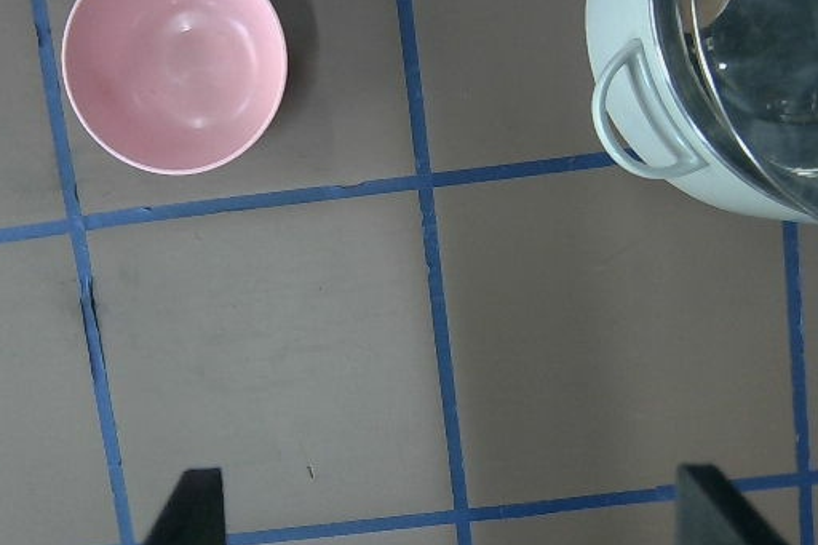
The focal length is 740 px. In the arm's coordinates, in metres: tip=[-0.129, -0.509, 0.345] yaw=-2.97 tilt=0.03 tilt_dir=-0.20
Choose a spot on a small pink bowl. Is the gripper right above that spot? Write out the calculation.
Small pink bowl: pixel (176, 55)
Spot straight below the gripper: (422, 255)
Error right in the image ≈ -0.160 m
Error up in the image ≈ 0.135 m
Image right, in the arm's axes = (cos(yaw), sin(yaw)) = (cos(-2.97), sin(-2.97)) = (-0.985, -0.171)
Image up, in the arm's axes = (-sin(yaw), cos(yaw)) = (0.171, -0.985)
Move = error right × image right + error up × image up = -0.160 × (-0.985, -0.171) + 0.135 × (0.171, -0.985) = (0.181, -0.106) m
Goal = tip + move = (-0.129, -0.509) + (0.181, -0.106) = (0.052, -0.615) m
Distance to move = √(0.181² + (-0.106)²) = 0.210 m
Lined up (within 0.02 m)? 0.210 ≥ 0.02, so no
